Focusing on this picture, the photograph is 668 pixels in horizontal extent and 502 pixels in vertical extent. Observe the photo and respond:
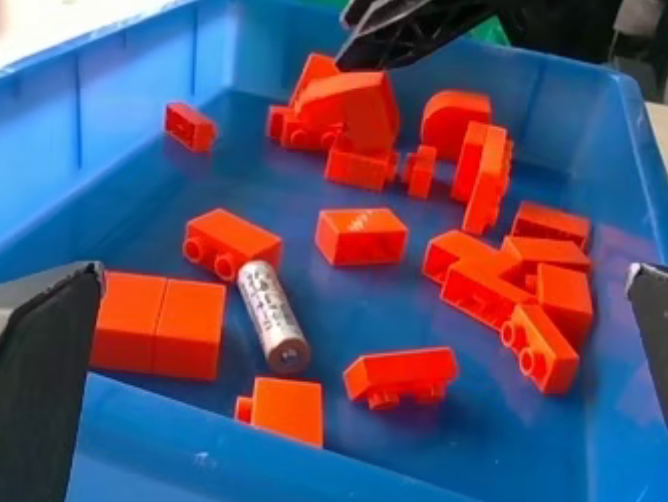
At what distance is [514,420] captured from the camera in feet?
0.792

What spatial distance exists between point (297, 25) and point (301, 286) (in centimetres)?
21.2

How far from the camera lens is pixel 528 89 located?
43.1 centimetres

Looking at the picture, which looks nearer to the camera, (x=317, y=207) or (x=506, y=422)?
(x=506, y=422)

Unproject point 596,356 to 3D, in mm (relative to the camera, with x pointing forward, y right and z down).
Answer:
(266, 87, 35)

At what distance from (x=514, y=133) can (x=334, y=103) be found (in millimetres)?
122

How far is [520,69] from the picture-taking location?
1.407 ft

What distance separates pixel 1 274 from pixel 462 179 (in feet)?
0.685

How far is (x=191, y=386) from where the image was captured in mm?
226

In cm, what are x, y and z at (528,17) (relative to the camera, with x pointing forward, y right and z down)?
(29.9, 7.2, -8.8)

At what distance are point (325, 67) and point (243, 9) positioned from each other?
0.067m

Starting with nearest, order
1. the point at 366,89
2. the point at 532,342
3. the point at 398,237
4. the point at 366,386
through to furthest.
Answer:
1. the point at 366,386
2. the point at 532,342
3. the point at 398,237
4. the point at 366,89

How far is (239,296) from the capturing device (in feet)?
0.886

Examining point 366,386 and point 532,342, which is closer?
point 366,386

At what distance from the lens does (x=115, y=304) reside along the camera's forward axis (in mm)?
229

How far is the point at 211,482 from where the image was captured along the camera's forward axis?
13.3 cm

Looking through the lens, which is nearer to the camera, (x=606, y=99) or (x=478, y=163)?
(x=478, y=163)

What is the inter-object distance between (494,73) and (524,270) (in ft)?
0.541

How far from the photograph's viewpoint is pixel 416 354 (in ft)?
0.780

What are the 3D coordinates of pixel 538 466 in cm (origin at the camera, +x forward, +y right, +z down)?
(22.6, 5.8, 6.1)

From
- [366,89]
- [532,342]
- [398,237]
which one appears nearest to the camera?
[532,342]

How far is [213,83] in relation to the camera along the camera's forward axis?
44.7cm

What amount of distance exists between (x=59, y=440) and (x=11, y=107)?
21.1 centimetres
